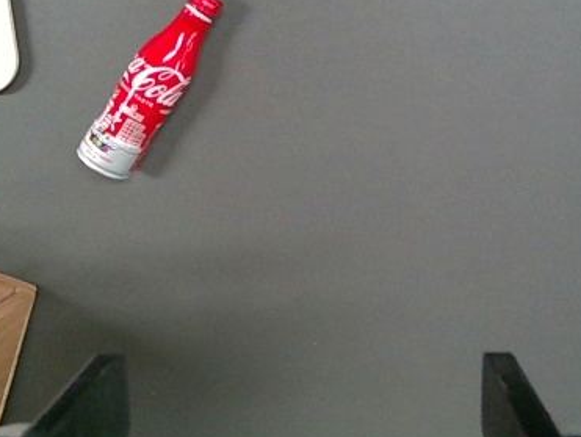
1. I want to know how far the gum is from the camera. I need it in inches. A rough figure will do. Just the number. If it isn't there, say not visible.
not visible
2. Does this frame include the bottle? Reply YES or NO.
YES.
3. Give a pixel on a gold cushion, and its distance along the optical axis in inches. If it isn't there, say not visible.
not visible
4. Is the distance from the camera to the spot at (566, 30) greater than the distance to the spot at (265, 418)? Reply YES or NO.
NO.
